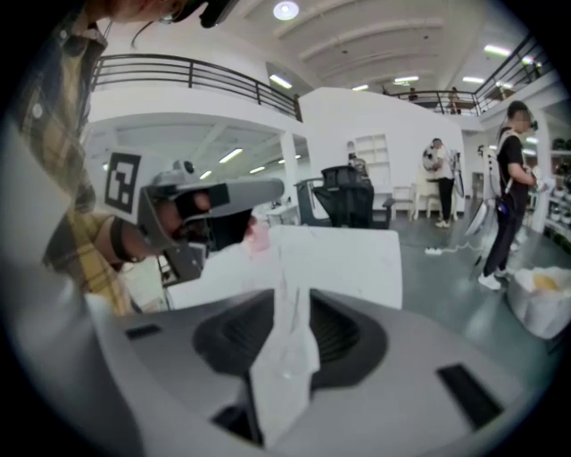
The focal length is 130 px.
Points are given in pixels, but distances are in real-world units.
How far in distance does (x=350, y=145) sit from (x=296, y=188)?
1683 mm

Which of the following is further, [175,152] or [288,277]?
[175,152]

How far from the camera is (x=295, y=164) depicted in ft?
10.103

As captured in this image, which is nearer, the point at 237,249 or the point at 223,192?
the point at 223,192

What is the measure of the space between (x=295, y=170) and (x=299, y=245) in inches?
112.92

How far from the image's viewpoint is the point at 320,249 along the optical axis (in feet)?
1.673

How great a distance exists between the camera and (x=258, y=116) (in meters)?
2.171

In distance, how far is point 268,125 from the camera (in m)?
2.378

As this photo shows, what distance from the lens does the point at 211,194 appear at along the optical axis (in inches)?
4.30

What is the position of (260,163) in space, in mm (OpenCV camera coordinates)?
(-1316, -2762, 5647)

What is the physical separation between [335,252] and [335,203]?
0.658 meters

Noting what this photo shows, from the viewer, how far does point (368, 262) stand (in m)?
0.369

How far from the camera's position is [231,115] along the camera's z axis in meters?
1.767

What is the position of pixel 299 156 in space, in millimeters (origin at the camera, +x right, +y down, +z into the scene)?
(396, -2733, 4996)

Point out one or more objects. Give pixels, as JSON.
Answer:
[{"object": "pale translucent strip", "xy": [283, 353]}]

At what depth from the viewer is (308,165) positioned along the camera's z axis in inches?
195.74

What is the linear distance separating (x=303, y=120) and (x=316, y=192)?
3.350 metres

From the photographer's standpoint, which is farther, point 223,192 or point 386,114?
point 386,114
